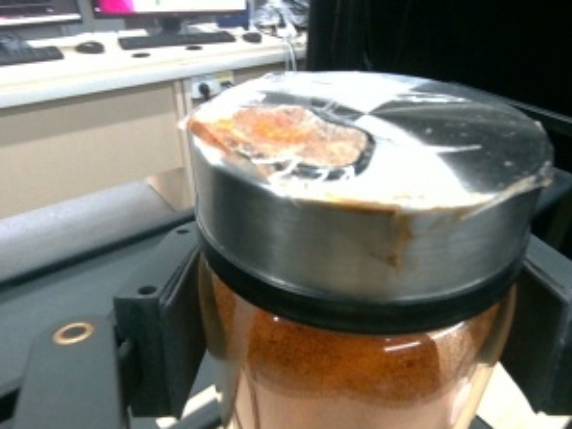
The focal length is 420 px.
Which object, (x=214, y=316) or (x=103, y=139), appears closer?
(x=214, y=316)

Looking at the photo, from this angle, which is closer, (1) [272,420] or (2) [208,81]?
(1) [272,420]

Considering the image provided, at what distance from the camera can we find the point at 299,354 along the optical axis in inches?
2.46

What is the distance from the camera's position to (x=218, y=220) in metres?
0.061

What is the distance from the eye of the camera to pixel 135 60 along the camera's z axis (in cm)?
147.9

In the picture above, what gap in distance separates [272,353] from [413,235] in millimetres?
30

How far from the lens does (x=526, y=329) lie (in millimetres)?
78

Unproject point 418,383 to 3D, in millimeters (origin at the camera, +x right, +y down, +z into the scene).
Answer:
(20, 26, 63)

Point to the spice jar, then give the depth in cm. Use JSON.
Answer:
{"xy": [355, 302], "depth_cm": 5.4}

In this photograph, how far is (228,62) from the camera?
1554mm

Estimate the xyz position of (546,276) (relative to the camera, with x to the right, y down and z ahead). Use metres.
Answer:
(0.048, 0.011, 0.073)

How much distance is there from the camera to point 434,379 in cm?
6.3

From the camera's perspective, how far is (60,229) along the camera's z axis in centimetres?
189.5

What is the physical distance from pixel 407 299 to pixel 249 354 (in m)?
0.029

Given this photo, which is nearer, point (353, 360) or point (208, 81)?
point (353, 360)

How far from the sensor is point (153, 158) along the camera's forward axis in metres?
1.570

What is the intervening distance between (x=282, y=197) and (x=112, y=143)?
1.544m

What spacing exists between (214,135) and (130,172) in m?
1.582
